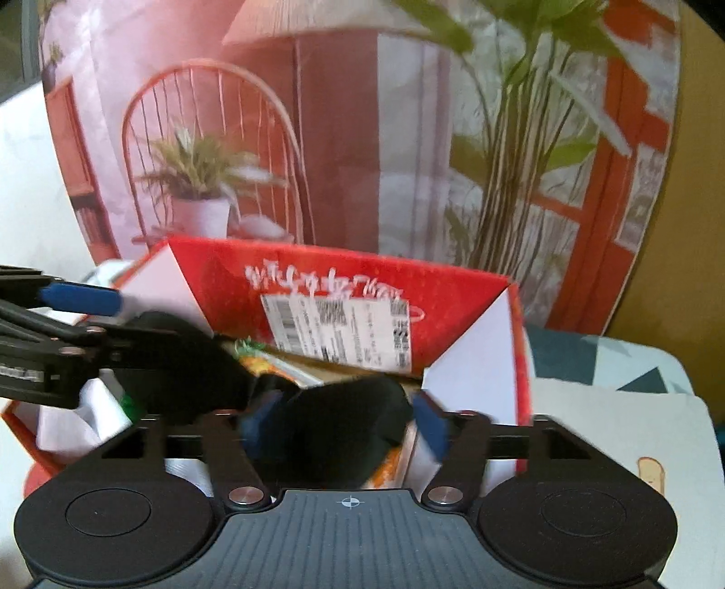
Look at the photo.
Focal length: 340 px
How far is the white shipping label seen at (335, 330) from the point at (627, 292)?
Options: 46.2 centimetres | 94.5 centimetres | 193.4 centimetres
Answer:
46.2 centimetres
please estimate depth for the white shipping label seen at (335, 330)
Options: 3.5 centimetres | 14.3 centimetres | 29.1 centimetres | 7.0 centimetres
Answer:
29.1 centimetres
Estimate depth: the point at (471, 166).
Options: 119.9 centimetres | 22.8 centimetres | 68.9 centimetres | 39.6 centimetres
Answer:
39.6 centimetres
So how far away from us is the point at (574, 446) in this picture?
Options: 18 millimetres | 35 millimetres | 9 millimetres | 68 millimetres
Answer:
68 millimetres
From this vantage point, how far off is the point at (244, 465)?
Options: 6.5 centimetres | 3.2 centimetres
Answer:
6.5 centimetres
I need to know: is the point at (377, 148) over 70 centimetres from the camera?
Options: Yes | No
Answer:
No
